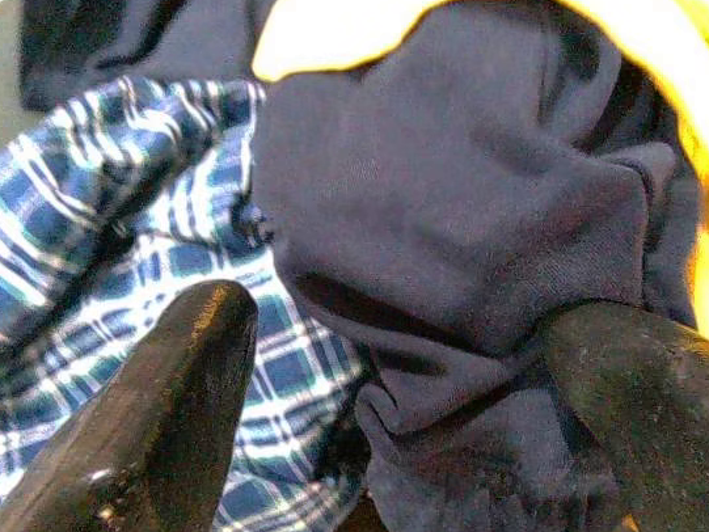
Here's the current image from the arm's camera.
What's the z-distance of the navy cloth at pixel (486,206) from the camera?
0.100 metres
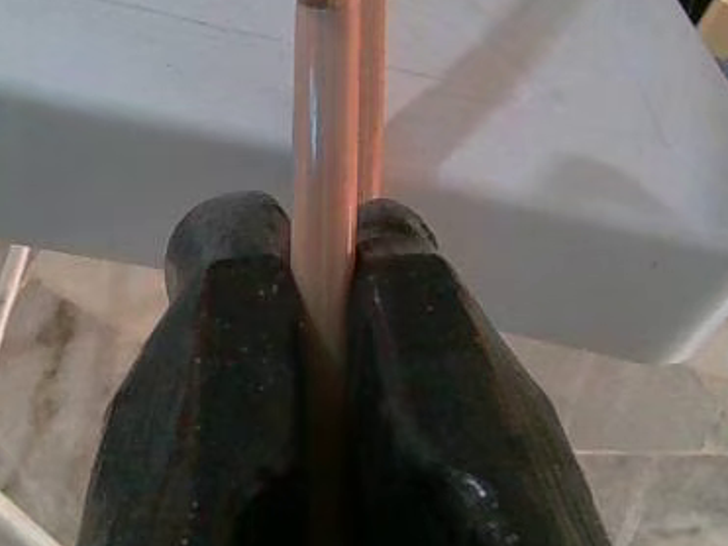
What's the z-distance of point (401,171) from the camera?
0.155 metres
